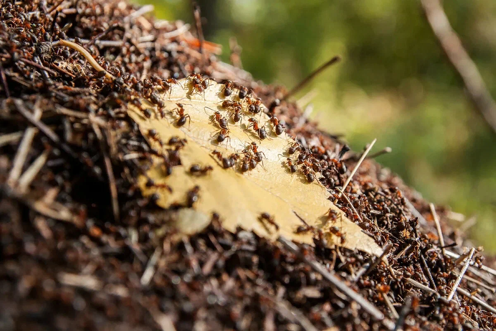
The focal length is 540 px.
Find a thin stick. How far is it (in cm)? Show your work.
Pixel: (334, 281)
Edge pixels: (278, 238), (382, 319)
Span in pixels = sqrt((382 - 278)^2 + (319 - 238)^2) = 132 px
Physical span ≈ 2.8 cm
Depth = focal length * physical span / span in pixels = 540 * 2.8 / 132 = 11.5 cm
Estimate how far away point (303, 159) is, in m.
0.136
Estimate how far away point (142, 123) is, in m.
0.120
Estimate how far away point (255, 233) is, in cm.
11.4
